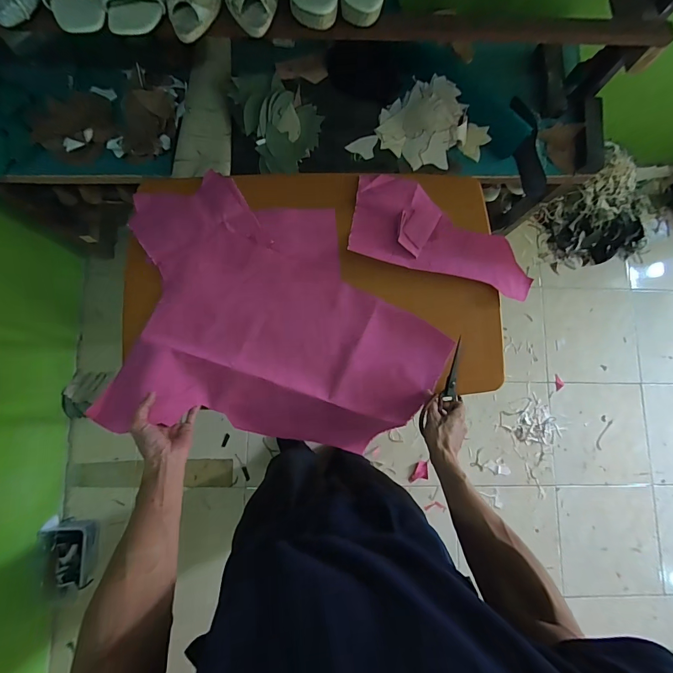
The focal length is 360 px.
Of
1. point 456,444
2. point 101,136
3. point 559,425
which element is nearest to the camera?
point 456,444

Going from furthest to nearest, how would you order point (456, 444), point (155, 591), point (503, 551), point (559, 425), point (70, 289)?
point (559, 425)
point (70, 289)
point (456, 444)
point (503, 551)
point (155, 591)

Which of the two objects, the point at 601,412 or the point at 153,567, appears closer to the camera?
the point at 153,567

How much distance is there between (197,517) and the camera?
128.0 cm

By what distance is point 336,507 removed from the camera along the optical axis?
0.533 m

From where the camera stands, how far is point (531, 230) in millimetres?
1586

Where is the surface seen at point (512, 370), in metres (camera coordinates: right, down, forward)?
(0.731, 0.141, 1.482)

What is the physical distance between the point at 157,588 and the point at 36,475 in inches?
45.49

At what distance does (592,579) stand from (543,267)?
1264 millimetres

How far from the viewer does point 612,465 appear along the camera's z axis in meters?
1.441

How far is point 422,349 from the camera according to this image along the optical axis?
2.309ft

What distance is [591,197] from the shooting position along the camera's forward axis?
5.120 feet

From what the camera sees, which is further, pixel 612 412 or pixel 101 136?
pixel 612 412

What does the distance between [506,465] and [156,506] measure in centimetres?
137.4

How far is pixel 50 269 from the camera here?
1.193m

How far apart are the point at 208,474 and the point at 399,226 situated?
1.135 m

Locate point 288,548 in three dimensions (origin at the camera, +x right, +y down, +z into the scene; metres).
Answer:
(-0.051, 0.225, 0.378)

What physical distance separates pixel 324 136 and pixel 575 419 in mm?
1447

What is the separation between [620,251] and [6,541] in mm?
2516

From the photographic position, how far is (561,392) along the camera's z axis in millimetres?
1486

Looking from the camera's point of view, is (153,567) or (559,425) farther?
(559,425)

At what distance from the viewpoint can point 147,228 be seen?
2.327 ft

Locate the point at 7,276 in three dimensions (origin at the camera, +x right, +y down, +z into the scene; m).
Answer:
(-0.969, -0.178, 1.050)
